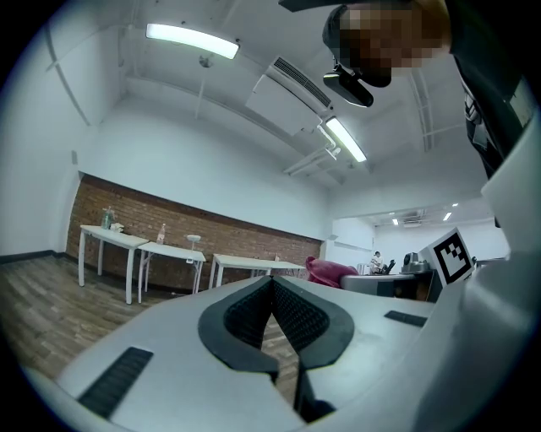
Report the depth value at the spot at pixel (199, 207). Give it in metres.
1.88 meters

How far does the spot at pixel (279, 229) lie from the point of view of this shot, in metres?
2.68 meters

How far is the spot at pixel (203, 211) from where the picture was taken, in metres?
2.02 meters

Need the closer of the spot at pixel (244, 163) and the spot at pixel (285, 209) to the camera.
The spot at pixel (244, 163)

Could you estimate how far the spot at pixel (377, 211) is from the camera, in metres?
2.49 meters

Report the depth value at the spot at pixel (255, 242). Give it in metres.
2.50 meters

